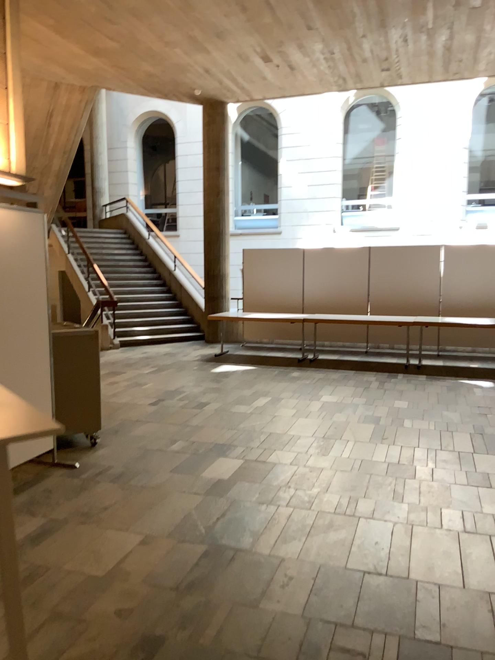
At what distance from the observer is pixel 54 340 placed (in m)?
4.25

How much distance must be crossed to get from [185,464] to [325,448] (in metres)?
1.16

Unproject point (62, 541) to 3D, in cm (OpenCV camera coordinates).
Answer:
(-102, 121, 304)

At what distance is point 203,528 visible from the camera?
320 centimetres

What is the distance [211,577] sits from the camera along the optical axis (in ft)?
8.81

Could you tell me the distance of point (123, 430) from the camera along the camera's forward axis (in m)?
4.89

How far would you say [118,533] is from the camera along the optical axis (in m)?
3.14

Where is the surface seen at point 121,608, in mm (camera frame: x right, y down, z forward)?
(-555, 1267, 2436)

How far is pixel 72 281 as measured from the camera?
14.3 feet

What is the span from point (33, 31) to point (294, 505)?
153 inches

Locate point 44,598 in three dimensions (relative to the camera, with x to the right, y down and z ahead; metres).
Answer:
(-0.93, 1.27, 2.53)

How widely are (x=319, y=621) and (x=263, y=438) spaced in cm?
243

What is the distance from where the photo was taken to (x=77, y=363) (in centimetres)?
446

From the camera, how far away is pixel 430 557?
2885 mm

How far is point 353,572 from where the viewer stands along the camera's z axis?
2.73 m

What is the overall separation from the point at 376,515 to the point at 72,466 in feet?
7.40

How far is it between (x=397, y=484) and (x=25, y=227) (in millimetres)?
3156
